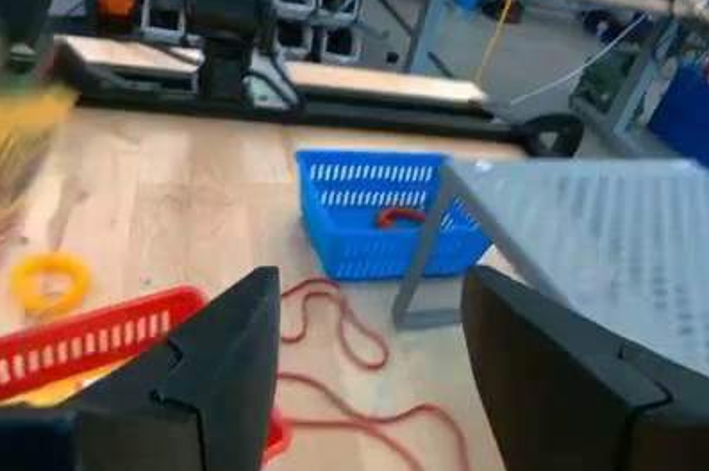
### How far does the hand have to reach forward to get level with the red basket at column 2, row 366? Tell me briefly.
13.6 cm in the pointing direction.

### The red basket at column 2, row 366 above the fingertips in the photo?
No.

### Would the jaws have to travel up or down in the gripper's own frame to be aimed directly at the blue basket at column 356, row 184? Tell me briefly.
It's down.

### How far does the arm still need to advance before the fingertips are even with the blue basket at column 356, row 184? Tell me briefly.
Something like 38.5 cm.

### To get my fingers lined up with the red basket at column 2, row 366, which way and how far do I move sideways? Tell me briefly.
16.3 cm to the left.

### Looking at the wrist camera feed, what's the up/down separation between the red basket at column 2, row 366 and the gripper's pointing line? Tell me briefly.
12.4 cm down in the tool frame.

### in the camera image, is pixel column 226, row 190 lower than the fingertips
No.

